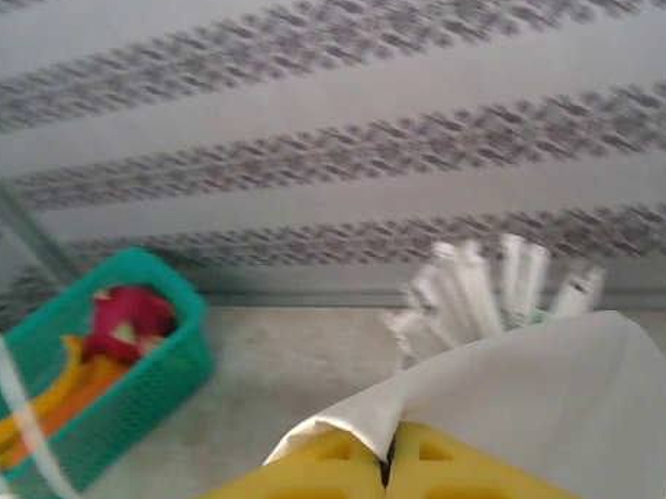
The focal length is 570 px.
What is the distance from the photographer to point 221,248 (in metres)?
0.831

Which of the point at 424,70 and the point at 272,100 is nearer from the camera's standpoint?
the point at 424,70

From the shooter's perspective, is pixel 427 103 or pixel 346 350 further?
pixel 346 350

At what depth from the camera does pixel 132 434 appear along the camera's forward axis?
70.4cm

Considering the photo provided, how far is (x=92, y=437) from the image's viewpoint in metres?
0.659

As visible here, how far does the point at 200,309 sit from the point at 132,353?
13.7cm

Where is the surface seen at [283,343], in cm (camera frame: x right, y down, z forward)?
(-6.2, 12.1, 74.8)

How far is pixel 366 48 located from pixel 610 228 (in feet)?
1.018

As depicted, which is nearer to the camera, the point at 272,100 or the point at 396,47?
the point at 396,47

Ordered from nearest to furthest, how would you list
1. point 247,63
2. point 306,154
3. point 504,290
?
point 504,290 < point 247,63 < point 306,154

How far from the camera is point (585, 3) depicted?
1.426 feet

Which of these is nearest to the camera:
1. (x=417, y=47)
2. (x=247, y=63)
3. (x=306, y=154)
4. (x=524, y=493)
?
(x=524, y=493)

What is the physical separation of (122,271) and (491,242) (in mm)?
528

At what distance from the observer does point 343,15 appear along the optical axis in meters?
0.519

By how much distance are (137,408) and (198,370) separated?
0.081 metres

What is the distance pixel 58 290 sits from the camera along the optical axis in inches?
39.36

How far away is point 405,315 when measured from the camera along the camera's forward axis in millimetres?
400

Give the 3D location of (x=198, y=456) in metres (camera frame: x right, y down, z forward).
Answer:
(-0.152, 0.235, 0.666)

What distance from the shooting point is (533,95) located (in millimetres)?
504

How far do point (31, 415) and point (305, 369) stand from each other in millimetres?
320

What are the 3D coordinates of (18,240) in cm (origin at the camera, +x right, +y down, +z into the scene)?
(-49.3, -1.5, 94.0)

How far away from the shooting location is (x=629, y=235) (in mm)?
570

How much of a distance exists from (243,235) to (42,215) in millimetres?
359
